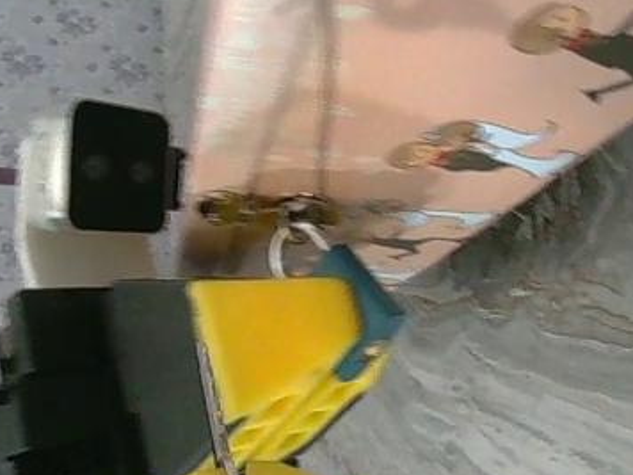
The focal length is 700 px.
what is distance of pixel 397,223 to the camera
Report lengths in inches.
7.5 inches
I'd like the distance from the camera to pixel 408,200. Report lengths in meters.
0.175 meters
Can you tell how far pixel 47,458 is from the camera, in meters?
0.172 meters
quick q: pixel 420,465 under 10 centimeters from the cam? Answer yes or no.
no
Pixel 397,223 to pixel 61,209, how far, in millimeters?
96 millimeters
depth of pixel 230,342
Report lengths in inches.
6.3 inches
